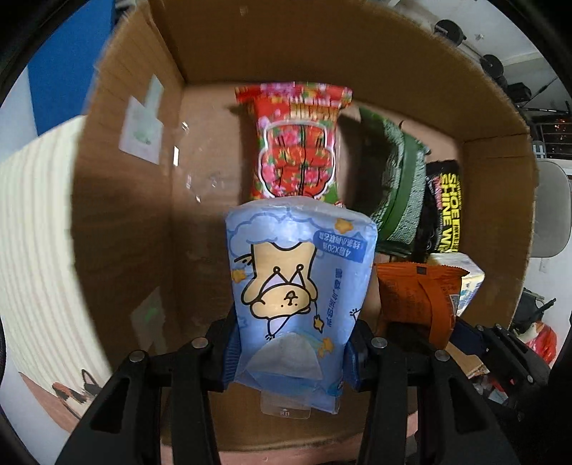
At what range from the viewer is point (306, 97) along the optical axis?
0.123 meters

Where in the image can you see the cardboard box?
[322, 43]

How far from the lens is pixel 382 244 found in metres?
0.168

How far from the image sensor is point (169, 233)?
5.94 inches

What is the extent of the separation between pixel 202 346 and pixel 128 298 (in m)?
0.056

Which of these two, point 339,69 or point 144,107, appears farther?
point 339,69

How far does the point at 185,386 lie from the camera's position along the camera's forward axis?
0.051 meters

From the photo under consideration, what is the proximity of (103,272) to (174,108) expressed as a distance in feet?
0.403

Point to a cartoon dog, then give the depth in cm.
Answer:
[297, 286], 8.4 cm

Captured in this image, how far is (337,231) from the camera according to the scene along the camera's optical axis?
2.94 inches

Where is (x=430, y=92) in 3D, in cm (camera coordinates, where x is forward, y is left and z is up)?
(11.8, -11.5, 12.0)

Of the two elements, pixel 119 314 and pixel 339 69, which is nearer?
pixel 119 314

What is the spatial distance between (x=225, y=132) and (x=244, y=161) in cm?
2.9

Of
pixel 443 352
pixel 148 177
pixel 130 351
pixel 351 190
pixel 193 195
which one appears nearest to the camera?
pixel 443 352

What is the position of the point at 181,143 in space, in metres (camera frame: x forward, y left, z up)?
(0.142, 0.081, 0.075)

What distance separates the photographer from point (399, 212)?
14.5 cm

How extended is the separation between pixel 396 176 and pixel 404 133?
1.41 inches

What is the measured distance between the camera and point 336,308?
0.079 meters

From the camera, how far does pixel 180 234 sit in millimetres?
157
